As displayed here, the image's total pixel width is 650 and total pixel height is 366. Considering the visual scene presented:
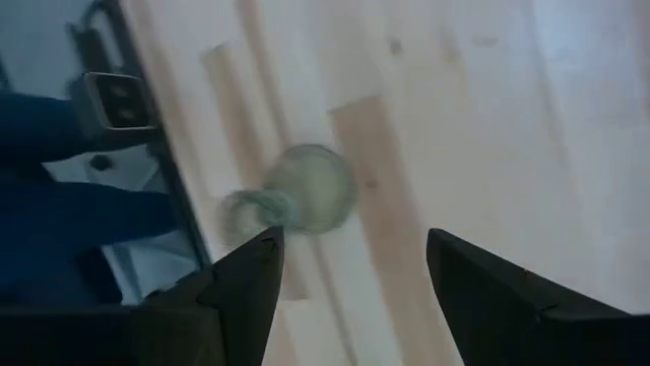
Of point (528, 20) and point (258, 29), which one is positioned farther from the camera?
point (258, 29)

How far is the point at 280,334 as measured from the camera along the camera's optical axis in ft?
0.926

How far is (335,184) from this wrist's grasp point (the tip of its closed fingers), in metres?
0.130

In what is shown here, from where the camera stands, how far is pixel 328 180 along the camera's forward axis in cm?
23.9

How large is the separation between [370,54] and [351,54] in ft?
0.040

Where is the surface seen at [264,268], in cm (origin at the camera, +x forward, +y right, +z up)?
(8.2, -1.5, -2.1)

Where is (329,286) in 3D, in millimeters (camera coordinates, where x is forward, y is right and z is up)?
(259, 3, -79)

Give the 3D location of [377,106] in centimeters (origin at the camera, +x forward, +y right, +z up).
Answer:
(22.2, 3.4, 5.3)

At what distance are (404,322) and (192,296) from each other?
218 mm

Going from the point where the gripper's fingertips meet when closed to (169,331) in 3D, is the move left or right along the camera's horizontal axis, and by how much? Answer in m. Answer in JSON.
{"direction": "left", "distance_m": 0.031}

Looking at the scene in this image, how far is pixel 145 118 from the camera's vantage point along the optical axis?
259 millimetres

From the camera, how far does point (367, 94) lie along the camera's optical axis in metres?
0.222

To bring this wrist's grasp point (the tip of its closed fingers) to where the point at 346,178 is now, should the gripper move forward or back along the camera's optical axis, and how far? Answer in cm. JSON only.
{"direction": "forward", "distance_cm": 12.7}

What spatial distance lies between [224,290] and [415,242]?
0.187 meters

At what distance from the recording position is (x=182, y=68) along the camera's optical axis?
261 millimetres

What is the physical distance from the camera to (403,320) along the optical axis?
24.5cm

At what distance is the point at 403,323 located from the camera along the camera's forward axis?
24.6cm

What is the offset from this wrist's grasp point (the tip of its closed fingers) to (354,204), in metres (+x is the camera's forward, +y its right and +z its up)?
(0.131, 0.010, 0.004)

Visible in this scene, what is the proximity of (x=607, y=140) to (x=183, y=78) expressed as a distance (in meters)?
0.292

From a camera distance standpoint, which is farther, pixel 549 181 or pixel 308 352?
pixel 308 352

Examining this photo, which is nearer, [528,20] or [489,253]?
[489,253]

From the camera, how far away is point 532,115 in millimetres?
195

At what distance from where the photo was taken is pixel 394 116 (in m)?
0.219

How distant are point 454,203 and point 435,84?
78 mm

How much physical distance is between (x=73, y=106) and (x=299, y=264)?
199 millimetres

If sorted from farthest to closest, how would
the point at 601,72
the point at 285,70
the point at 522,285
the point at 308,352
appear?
the point at 308,352 → the point at 285,70 → the point at 601,72 → the point at 522,285

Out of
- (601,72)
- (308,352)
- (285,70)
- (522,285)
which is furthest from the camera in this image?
(308,352)
